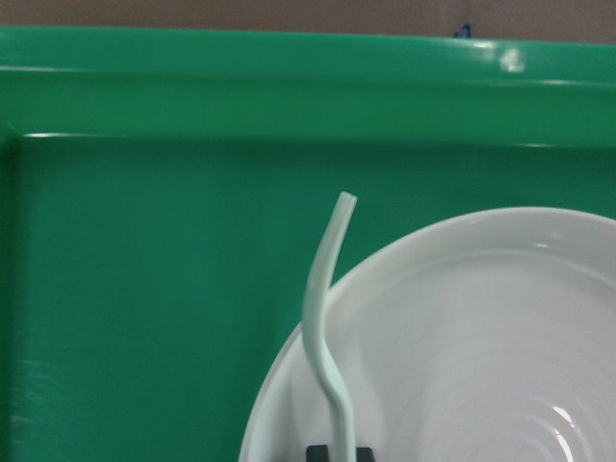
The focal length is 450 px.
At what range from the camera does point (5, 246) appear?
0.152 m

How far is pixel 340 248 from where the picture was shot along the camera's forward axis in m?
0.160

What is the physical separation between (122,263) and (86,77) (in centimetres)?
6.1

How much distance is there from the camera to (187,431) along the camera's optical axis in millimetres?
153

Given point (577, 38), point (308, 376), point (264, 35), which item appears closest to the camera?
point (264, 35)

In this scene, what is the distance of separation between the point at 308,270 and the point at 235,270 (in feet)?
0.085

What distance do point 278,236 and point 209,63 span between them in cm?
6.1

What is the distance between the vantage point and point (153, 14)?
163 mm

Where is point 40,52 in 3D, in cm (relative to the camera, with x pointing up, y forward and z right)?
(5.2, 12.7, -7.6)

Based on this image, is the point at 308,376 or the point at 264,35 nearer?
the point at 264,35

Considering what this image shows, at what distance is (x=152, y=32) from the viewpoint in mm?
128

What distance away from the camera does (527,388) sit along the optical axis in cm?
15.8

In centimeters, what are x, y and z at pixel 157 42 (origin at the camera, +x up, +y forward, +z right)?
(5.5, 12.8, -4.3)

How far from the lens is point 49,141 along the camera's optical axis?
15.6 centimetres

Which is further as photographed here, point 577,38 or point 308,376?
point 577,38

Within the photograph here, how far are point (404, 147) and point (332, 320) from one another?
0.067 metres

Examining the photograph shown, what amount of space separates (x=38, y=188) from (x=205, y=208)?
5.8 centimetres

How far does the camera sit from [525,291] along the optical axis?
0.160m

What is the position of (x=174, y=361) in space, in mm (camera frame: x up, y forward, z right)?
(-44, 155, -46)

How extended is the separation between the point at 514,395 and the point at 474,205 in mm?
69

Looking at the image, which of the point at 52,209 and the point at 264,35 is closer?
the point at 264,35

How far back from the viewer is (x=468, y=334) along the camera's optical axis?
15.8 centimetres

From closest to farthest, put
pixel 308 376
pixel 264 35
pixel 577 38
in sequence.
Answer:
pixel 264 35 → pixel 308 376 → pixel 577 38
